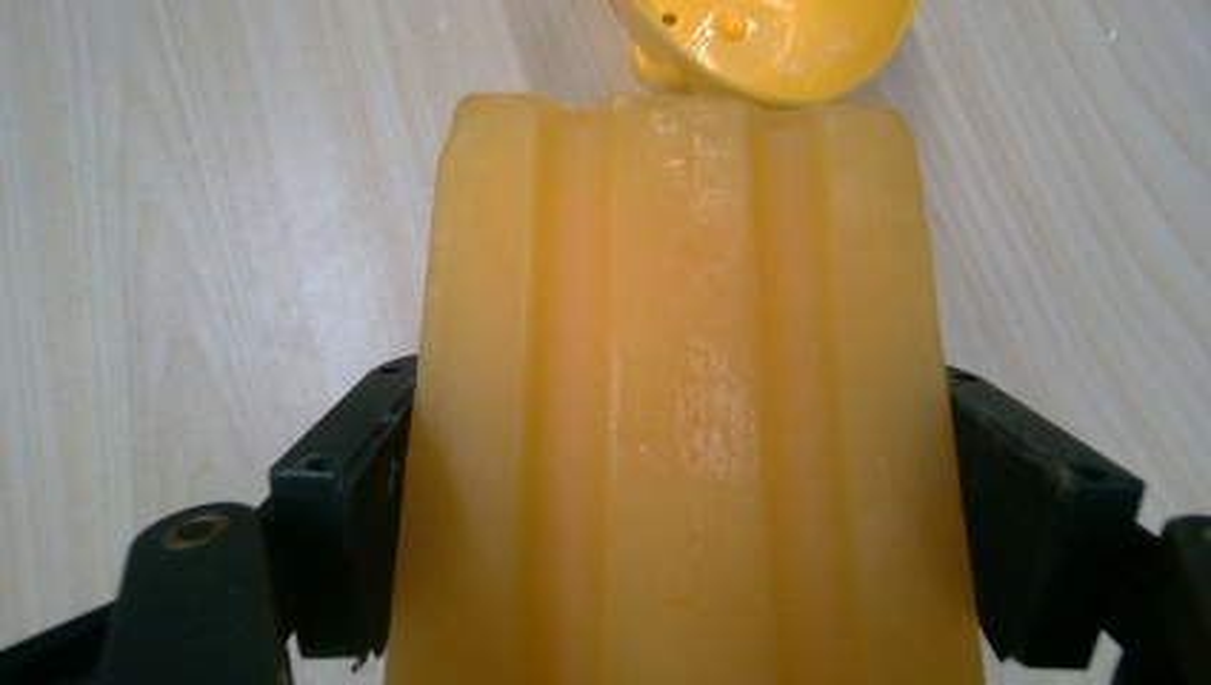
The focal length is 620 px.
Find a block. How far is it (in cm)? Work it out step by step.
Pixel: (686, 415)
Opposite edges: (418, 389), (946, 389)
Size in pixels = 946 - 418 = 528 px
True size ~ 6.7 cm
Depth = focal length * true size / size in pixels = 620 * 6.7 / 528 = 7.9 cm
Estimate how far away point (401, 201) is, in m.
0.186
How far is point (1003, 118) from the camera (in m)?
0.192
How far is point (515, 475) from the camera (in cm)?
7.5
